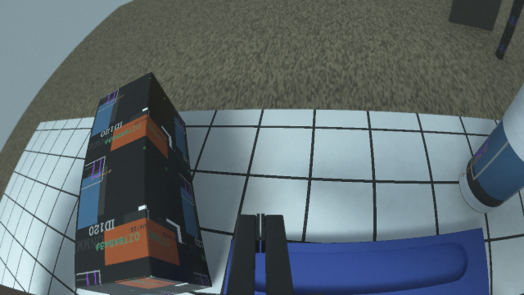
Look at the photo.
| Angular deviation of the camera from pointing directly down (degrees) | 36 deg |
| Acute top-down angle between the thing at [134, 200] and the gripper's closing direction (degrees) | 73 deg |
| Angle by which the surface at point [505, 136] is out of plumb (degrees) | 0 deg |
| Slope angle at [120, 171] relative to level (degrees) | 0 deg |
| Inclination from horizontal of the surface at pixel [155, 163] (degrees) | 90 deg |
